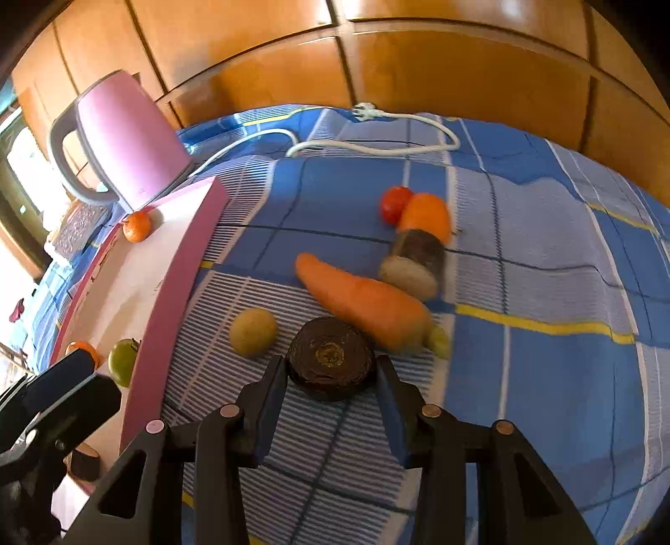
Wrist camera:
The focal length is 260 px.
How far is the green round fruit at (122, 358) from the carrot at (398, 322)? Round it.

Around 16 centimeters, point to point.

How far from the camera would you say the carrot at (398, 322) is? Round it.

Close to 11 centimeters.

